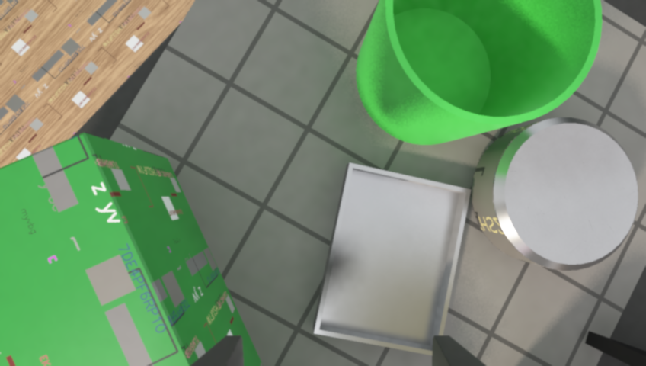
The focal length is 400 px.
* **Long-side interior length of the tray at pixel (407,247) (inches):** 4
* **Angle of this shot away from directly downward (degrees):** 5
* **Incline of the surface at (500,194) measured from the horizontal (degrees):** 44
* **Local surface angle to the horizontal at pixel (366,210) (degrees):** 0
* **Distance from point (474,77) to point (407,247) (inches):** 4
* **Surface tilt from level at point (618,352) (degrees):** 90
